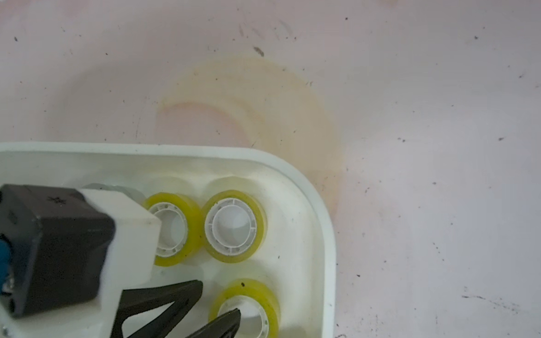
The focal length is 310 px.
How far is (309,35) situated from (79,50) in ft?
0.620

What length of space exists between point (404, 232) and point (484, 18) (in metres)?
0.136

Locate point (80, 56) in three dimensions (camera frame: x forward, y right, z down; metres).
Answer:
(0.258, -0.160, -0.087)

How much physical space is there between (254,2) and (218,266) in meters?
0.183

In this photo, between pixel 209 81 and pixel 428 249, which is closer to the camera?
pixel 428 249

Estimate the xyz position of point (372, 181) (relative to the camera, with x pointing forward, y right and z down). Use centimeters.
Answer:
(21.8, 6.8, 0.9)

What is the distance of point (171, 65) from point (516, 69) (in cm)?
23.3

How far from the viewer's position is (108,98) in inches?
9.86

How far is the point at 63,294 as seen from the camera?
101mm

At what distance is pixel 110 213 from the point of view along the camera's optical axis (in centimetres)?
11.3

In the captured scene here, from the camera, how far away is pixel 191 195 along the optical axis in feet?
0.757

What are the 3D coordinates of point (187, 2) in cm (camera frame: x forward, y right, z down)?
(24.8, -6.5, -11.8)

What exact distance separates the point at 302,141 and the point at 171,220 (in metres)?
0.110

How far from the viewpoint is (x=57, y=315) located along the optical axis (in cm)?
10.0

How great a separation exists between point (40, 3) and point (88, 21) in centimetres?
5.2

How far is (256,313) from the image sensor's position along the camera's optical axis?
214 millimetres

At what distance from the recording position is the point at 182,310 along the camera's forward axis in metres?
0.187

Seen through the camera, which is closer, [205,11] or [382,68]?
[382,68]

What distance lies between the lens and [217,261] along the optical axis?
223mm

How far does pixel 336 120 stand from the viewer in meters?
0.225
